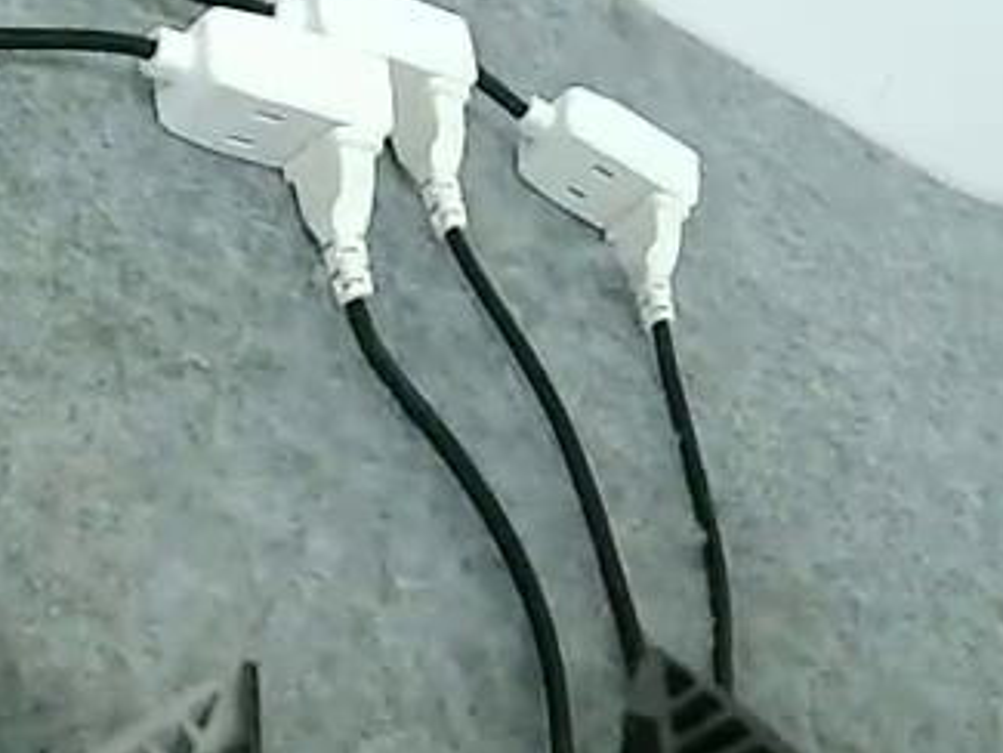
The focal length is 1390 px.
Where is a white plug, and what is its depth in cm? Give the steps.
Location: (257, 91)
Edge pixels: (260, 166), (374, 57)
Apparent size = sqrt((374 - 260)**2 + (166 - 57)**2) = 158 px
Physical size ~ 3.7 cm
Depth = focal length * physical size / apparent size = 1390 * 3.7 / 158 = 32.6 cm
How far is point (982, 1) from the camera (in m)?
0.602
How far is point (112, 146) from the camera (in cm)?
30.5
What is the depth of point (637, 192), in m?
0.409
